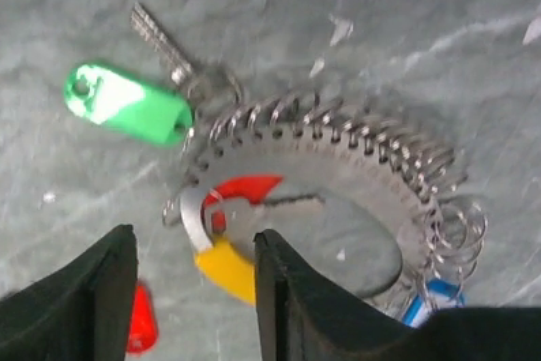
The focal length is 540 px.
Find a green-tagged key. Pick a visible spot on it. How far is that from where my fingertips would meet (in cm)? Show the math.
Where the fingertips would meet: at (204, 233), depth: about 14.9 cm
Green-tagged key: at (101, 94), depth: about 19.7 cm
Ahead = object depth - fingertip depth = 19.7 - 14.9 = 4.8 cm
Right of the fingertips: about -3.9 cm
Down from the fingertips: about -4.6 cm
Distance = sqrt(ahead^2 + right^2 + down^2) = sqrt(4.8^2 + (-3.9)^2 + (-4.6)^2) = 7.7 cm
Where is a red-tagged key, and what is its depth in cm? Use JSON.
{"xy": [143, 334], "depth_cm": 26.1}
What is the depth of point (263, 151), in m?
0.22
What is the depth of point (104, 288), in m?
0.11
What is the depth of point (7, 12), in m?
0.18
